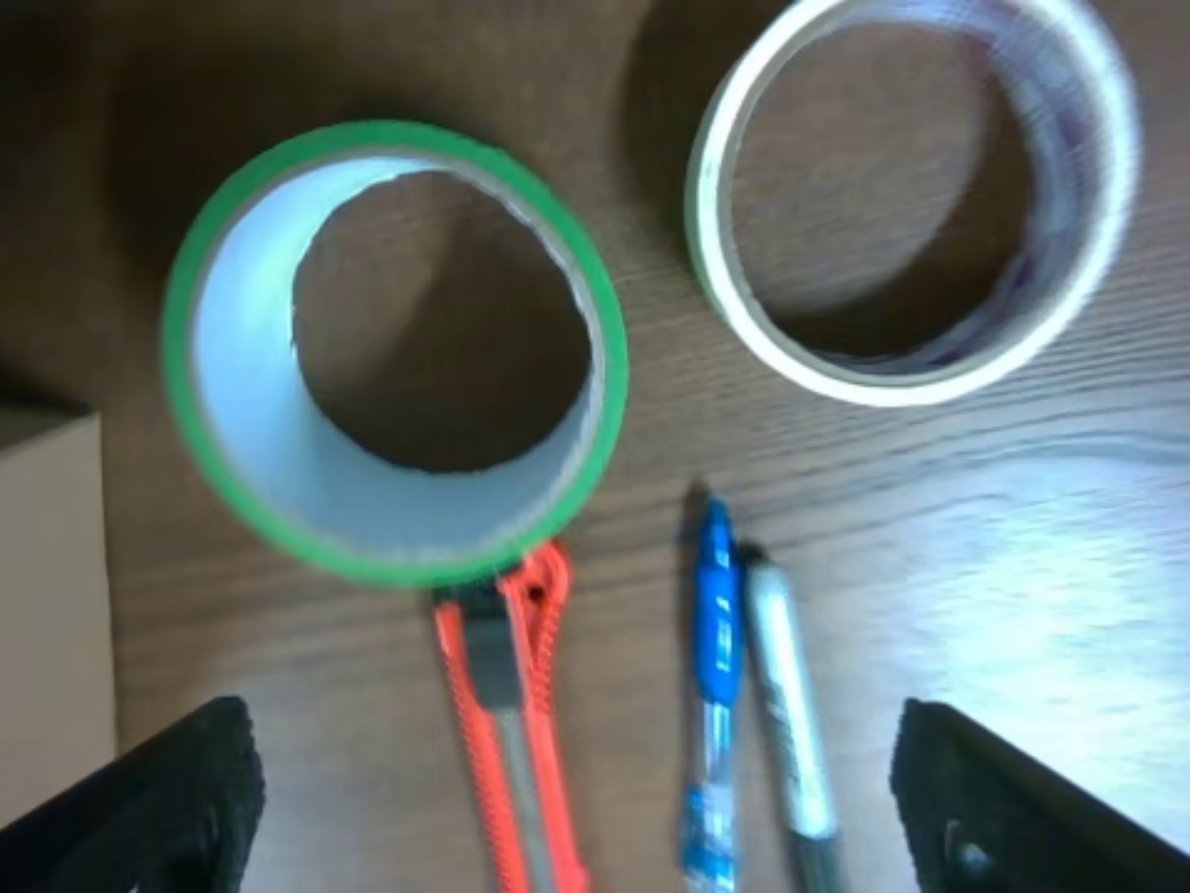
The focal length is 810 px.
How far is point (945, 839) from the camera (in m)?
0.083
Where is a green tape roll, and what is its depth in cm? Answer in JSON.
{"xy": [395, 524], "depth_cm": 17.7}
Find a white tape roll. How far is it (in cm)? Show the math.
Pixel: (1044, 38)
Opposite edges: (687, 203), (1129, 203)
Size in the image = 1129 − 687 = 442 px
True size ≈ 9.2 cm
Depth = focal length × true size ÷ size in the image = 810 × 9.2 ÷ 442 = 16.9 cm
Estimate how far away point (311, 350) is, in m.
0.204
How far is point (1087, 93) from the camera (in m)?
0.163
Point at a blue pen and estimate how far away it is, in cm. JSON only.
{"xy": [720, 643], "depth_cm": 21.8}
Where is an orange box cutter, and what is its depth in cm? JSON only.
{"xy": [499, 616], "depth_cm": 21.4}
